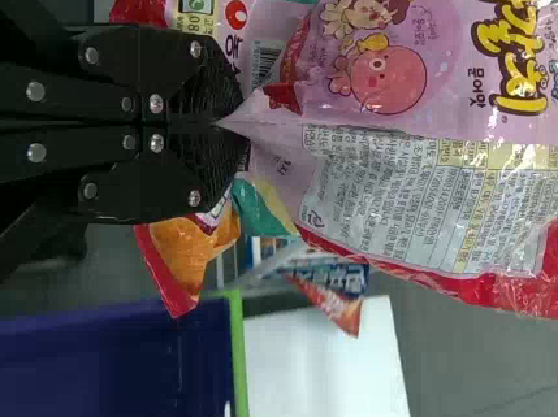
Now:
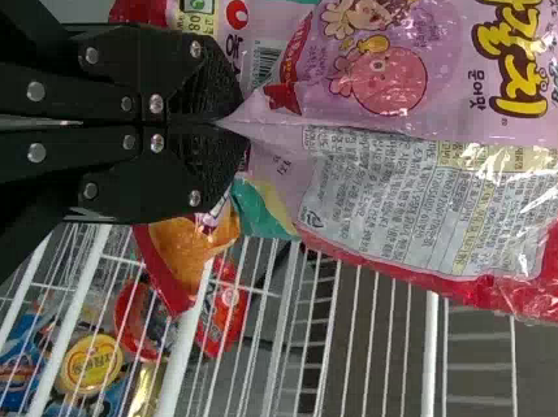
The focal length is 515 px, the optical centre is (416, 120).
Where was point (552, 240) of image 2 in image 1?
moved
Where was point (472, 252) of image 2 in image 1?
moved
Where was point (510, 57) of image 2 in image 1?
moved
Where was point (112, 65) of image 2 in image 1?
on the gripper
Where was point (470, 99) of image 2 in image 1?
moved
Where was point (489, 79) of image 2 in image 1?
moved
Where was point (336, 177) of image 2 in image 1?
moved
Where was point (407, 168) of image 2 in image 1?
moved
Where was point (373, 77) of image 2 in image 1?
moved
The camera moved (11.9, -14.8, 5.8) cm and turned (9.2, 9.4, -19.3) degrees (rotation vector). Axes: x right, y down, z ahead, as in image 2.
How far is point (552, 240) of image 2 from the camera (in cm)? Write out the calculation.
Match in image 1: it moved, so can't triangulate
Depth by eye ≈ 19.0 cm
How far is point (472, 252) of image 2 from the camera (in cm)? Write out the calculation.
Match in image 1: it moved, so can't triangulate
Depth by eye ≈ 18.3 cm
